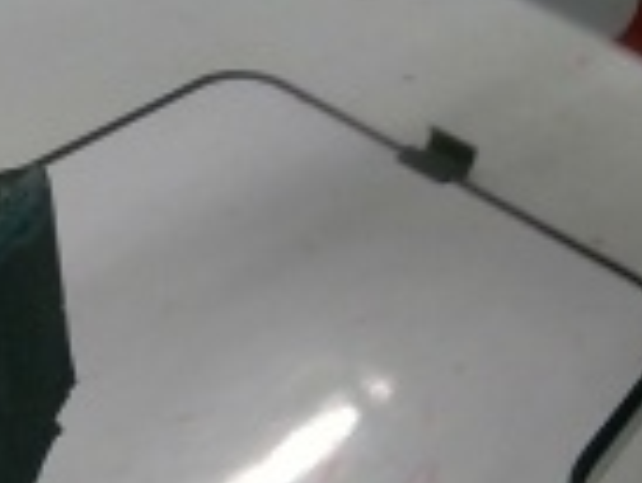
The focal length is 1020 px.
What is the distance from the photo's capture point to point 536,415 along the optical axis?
224mm

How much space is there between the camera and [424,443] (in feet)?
0.703

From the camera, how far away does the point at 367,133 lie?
0.300 m

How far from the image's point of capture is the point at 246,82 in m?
0.314

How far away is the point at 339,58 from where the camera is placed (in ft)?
1.115

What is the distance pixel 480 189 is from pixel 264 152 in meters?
0.061

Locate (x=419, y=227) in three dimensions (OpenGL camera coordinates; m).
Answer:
(0.026, 0.003, -0.270)

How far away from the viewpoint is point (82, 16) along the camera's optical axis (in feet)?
1.115

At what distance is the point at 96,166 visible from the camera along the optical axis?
0.895 feet

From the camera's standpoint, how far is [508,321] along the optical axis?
0.808 ft

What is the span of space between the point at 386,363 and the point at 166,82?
0.430 feet

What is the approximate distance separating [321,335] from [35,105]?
0.395 ft

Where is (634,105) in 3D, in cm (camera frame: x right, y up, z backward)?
(10.5, 4.5, -34.0)

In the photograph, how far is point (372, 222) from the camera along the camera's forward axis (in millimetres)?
269

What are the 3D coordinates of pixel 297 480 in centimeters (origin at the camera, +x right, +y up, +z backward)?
(-0.5, -4.8, -20.3)

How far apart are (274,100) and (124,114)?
4.4 cm

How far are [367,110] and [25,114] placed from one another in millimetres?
102
